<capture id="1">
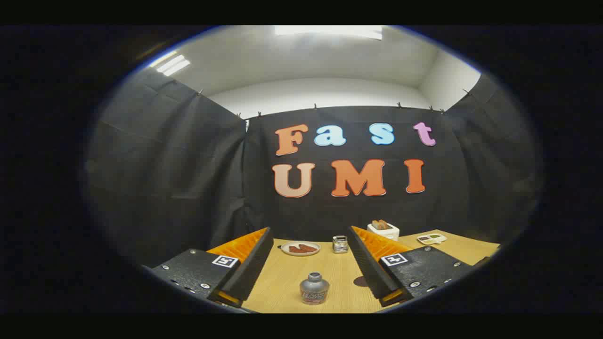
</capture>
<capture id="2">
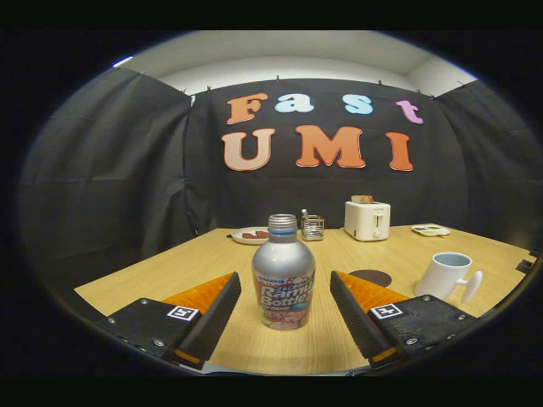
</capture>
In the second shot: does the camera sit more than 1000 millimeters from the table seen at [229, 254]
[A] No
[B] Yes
[A]
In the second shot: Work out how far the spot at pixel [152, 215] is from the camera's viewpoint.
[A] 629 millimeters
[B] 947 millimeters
[B]
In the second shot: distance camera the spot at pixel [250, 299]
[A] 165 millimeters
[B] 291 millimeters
[B]
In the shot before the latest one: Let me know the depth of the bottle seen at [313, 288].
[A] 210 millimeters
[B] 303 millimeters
[B]
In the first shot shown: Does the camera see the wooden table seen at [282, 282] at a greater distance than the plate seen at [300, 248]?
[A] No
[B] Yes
[A]
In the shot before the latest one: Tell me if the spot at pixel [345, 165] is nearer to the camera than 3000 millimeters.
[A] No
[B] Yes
[B]
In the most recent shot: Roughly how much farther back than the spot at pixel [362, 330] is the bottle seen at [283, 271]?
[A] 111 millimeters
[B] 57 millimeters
[A]
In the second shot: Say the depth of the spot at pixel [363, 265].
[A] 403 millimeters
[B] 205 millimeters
[A]
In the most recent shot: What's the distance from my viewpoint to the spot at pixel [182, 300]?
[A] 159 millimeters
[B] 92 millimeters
[B]
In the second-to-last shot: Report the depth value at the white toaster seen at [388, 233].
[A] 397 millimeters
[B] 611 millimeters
[B]
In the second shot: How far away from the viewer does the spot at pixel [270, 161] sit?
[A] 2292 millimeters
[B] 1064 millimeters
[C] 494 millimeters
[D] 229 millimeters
[B]
